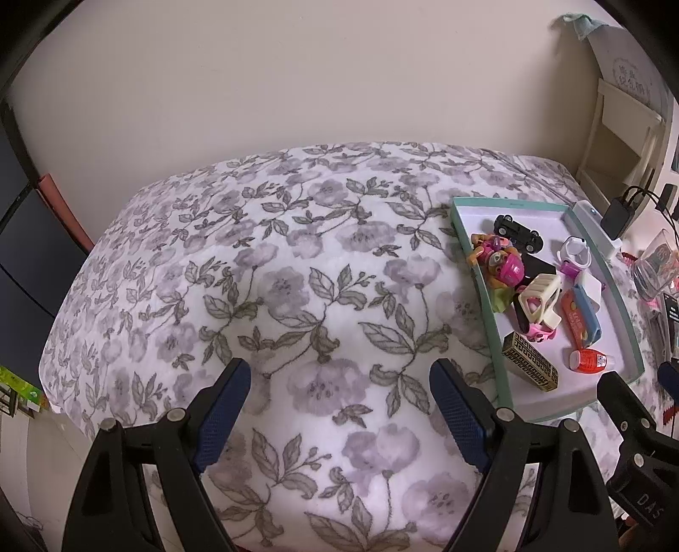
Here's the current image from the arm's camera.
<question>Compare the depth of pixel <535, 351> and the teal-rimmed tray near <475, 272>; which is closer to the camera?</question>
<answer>It looks like pixel <535, 351> is nearer.</answer>
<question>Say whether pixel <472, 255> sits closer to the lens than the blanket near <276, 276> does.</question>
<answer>yes</answer>
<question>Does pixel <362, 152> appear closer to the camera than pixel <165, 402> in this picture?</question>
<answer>no</answer>
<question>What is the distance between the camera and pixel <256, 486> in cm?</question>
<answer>It's about 18.4cm away.</answer>
